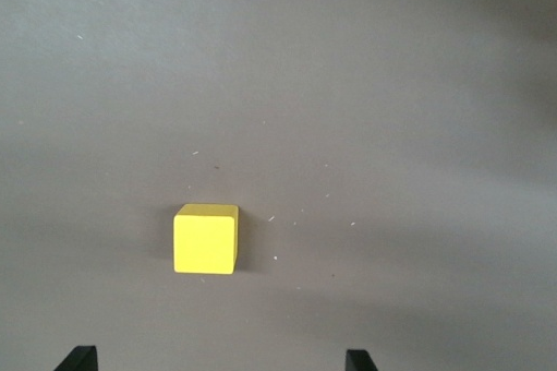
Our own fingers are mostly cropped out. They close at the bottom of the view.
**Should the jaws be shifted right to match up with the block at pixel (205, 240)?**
No.

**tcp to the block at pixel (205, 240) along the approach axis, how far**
Approximately 18.4 centimeters.

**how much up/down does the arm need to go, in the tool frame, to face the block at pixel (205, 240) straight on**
Go 1.0 centimeters up.

